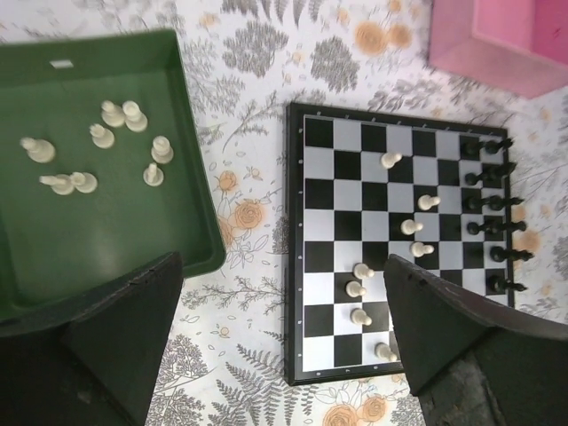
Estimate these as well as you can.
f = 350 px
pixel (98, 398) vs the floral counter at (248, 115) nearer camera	pixel (98, 398)
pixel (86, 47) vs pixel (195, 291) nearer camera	pixel (86, 47)
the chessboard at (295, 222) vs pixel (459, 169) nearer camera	the chessboard at (295, 222)
